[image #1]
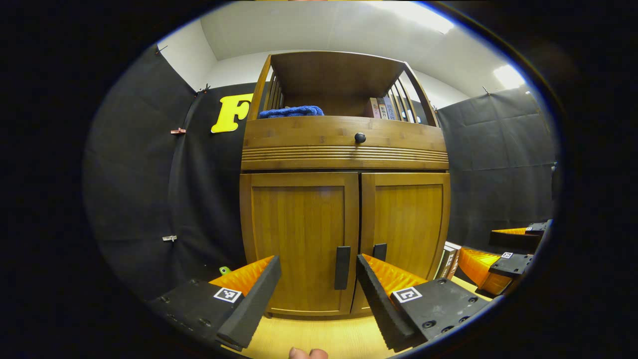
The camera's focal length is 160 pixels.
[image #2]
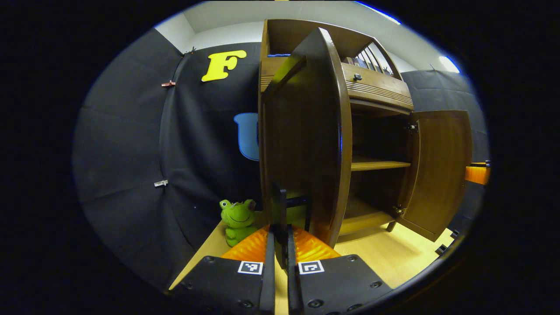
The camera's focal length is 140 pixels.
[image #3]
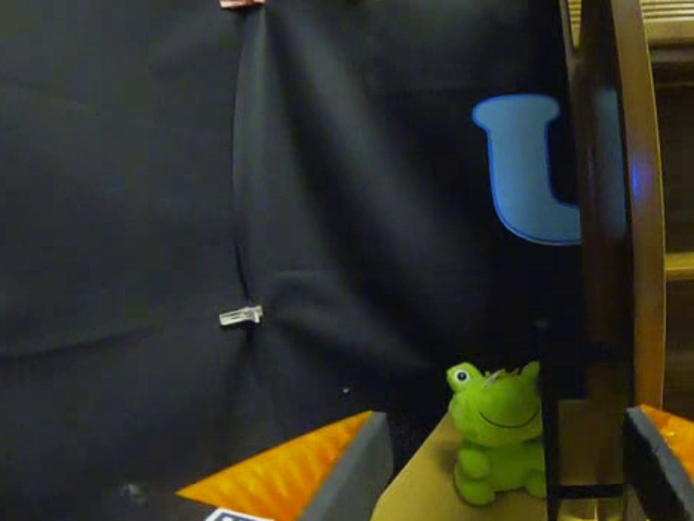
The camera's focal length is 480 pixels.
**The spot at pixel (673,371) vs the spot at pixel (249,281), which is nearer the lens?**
spot at pixel (673,371)

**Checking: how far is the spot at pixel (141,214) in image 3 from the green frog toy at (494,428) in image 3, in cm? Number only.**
63.2

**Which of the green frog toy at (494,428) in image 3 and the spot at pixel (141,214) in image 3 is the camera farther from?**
spot at pixel (141,214) in image 3

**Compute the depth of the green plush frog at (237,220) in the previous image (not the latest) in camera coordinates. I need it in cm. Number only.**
47.8

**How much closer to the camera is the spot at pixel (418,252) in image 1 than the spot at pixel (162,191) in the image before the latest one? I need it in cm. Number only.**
26.4

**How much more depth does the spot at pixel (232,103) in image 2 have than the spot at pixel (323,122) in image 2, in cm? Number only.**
62.4

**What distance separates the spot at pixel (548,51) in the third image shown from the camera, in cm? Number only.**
72.0

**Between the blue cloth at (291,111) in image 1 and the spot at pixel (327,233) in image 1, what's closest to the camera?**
spot at pixel (327,233) in image 1

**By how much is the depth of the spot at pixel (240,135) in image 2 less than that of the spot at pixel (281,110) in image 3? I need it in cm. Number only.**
16.2

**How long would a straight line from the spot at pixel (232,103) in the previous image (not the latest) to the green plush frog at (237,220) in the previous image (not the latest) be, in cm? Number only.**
70.6

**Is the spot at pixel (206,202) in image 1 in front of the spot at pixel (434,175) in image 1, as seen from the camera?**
nope

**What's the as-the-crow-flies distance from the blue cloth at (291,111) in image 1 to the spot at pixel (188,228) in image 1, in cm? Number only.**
93.3

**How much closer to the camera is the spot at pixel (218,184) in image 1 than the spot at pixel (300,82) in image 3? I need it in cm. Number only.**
15.3

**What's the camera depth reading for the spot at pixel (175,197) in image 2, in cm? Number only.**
71.3

